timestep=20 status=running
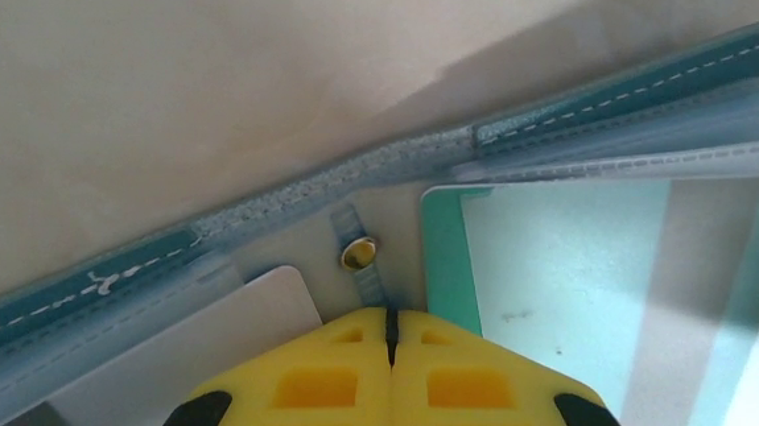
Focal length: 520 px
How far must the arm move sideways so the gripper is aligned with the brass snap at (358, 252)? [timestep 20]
0.6 centimetres left
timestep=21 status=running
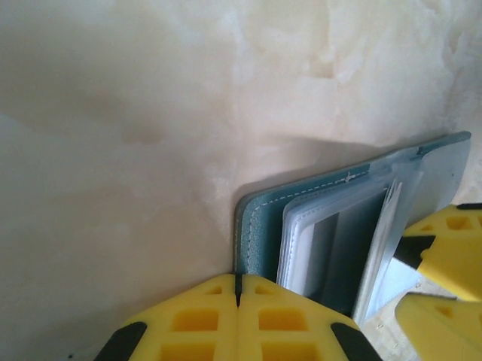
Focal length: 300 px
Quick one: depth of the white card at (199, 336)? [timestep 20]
7.9 centimetres
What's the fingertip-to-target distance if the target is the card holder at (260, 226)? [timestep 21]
2.3 centimetres
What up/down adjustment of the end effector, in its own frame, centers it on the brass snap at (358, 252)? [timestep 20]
2.0 centimetres up
